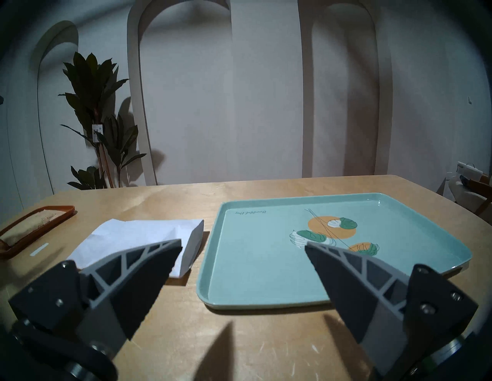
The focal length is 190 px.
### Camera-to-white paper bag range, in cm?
22.8cm

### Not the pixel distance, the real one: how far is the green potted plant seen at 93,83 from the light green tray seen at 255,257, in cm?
149.6cm

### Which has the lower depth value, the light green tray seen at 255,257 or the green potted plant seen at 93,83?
The light green tray

